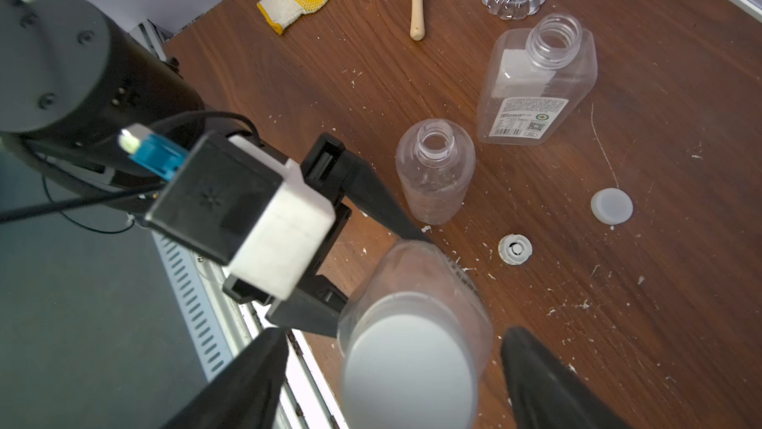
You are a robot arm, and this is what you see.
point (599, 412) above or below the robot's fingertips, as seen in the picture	below
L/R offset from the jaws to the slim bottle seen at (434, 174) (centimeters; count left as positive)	-4.3
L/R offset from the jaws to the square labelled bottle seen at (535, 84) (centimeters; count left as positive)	-13.9
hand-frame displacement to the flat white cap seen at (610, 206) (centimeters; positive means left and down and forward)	(-27.3, 9.4, 23.7)
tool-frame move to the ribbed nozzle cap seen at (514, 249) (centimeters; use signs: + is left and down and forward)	(-15.2, 13.1, 20.6)
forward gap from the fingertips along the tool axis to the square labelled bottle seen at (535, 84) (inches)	8.4
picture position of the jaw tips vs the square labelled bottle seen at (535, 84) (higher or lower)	lower
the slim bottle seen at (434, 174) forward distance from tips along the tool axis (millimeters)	158
